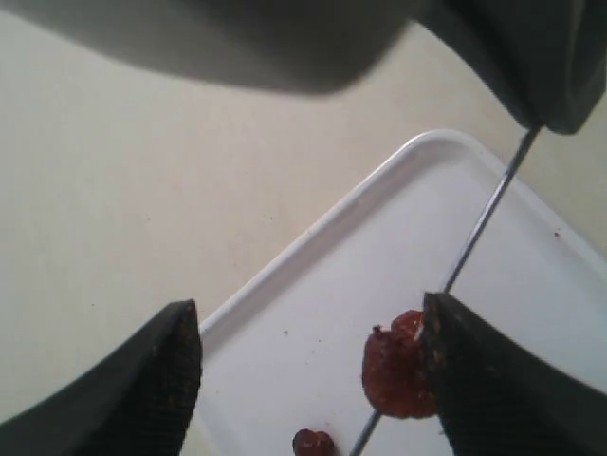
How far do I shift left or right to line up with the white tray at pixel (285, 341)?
0.012 m to the left
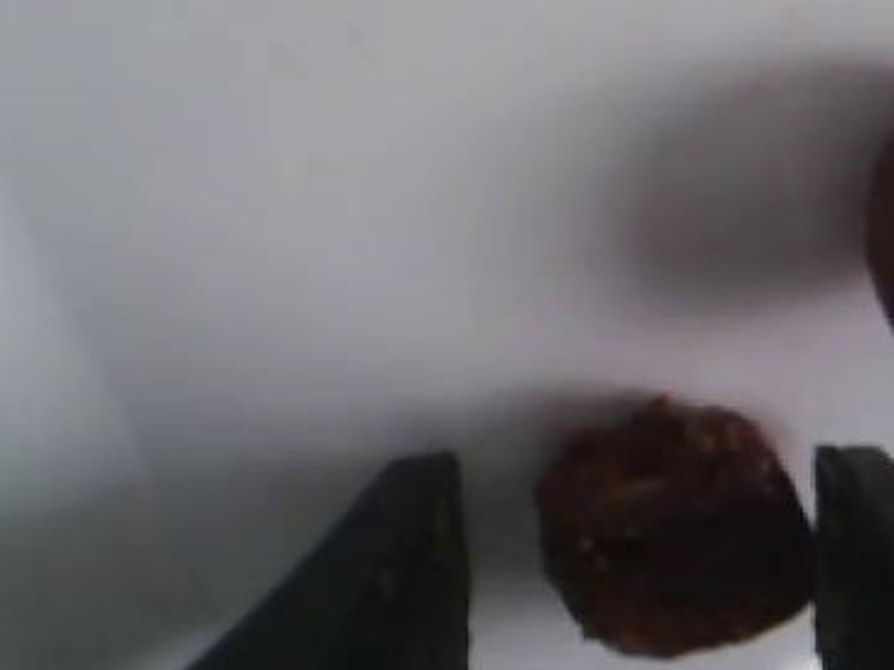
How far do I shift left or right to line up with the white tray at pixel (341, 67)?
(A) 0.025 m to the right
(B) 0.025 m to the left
B
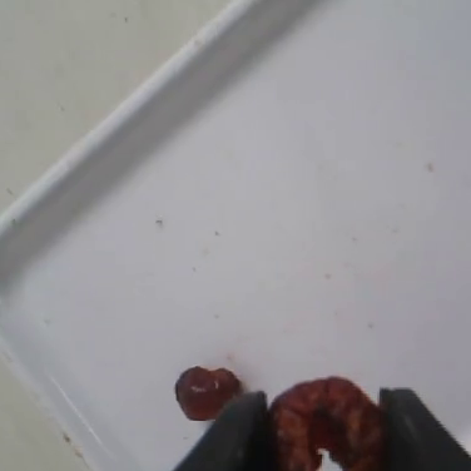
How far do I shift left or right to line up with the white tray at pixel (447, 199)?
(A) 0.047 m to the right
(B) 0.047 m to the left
A
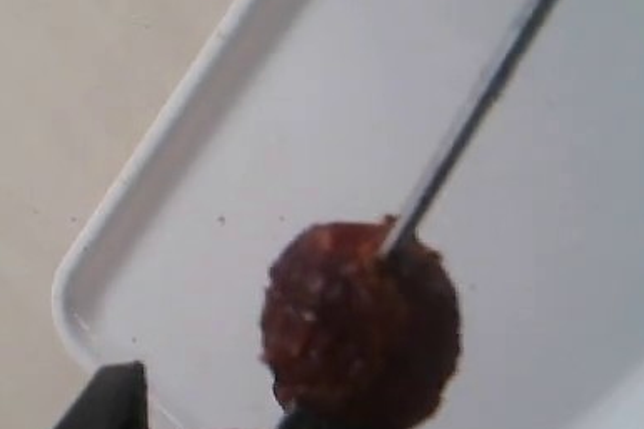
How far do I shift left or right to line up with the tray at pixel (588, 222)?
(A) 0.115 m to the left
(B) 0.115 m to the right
B
